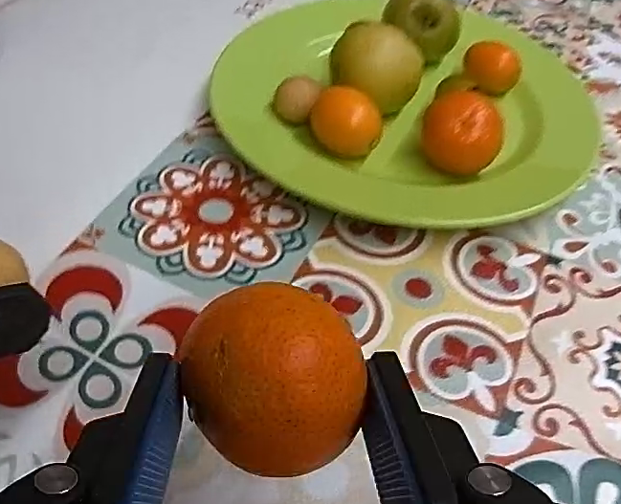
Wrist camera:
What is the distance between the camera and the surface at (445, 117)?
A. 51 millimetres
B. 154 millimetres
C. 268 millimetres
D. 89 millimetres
C
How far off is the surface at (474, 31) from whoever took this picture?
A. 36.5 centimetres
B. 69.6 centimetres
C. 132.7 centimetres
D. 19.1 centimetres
A
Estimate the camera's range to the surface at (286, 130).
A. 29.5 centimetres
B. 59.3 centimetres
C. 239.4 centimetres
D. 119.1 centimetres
A
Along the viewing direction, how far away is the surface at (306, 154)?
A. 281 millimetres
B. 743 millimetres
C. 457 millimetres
A
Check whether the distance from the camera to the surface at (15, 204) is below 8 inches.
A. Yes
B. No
B
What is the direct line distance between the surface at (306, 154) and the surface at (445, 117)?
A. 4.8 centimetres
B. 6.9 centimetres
B
